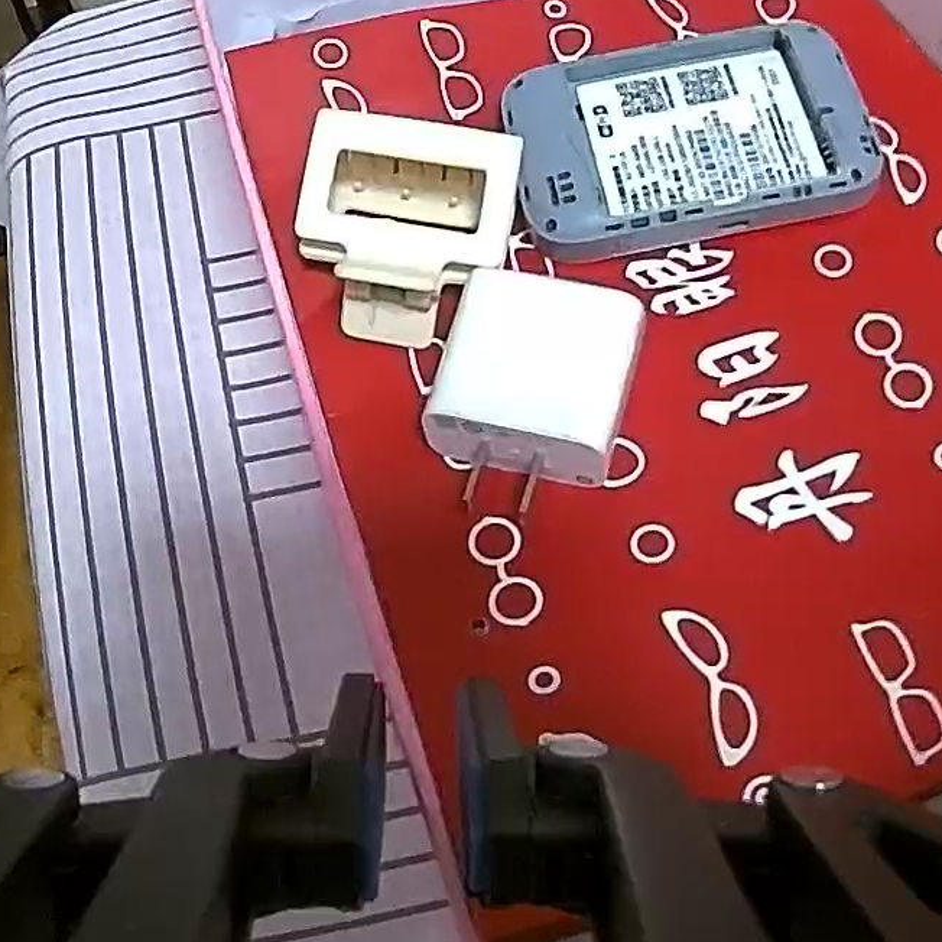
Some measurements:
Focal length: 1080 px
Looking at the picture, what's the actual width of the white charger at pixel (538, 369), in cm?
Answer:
approx. 4.1 cm
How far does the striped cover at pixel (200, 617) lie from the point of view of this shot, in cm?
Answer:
approx. 24.9 cm
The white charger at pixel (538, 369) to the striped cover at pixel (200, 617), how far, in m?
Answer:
approx. 0.097 m
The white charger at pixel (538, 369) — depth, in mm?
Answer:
approx. 238 mm
